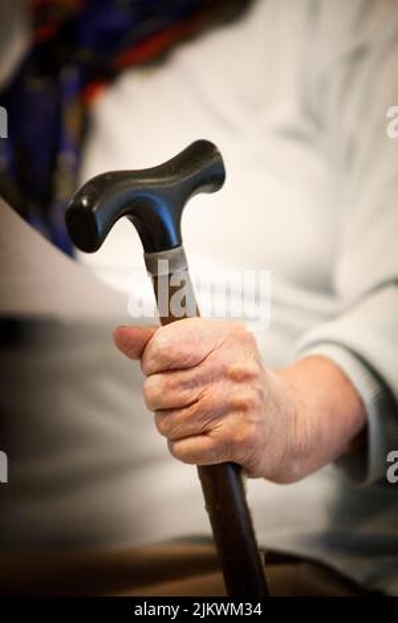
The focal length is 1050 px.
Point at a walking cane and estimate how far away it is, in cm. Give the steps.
Position in the image: (170, 268)
Edges: (138, 172), (250, 594)
Size in the image = √((250 − 138)² + (594 − 172)²) = 437 px
True size ≈ 31.0 cm
Distance = focal length × true size ÷ size in the image = 1050 × 31.0 ÷ 437 = 74.5 cm
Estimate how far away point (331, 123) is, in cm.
96.6
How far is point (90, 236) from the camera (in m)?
0.700
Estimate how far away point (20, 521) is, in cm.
99.6
